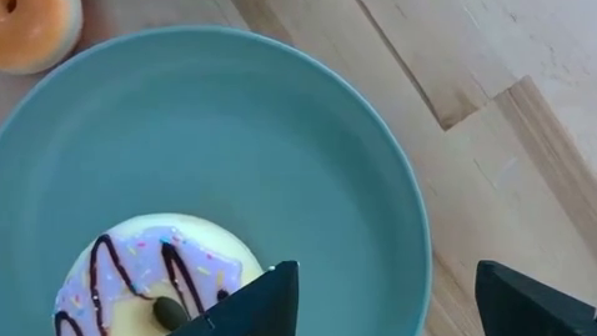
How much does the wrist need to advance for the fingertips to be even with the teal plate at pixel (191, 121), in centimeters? 8.2 centimeters
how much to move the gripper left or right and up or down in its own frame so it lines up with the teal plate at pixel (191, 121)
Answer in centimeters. Left: 8.2 centimeters and up: 3.2 centimeters
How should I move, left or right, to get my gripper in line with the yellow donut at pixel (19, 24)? Left
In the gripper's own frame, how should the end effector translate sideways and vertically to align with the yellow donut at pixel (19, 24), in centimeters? Left: 14.2 centimeters and up: 7.0 centimeters
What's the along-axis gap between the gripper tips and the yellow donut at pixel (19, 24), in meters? 0.077 meters
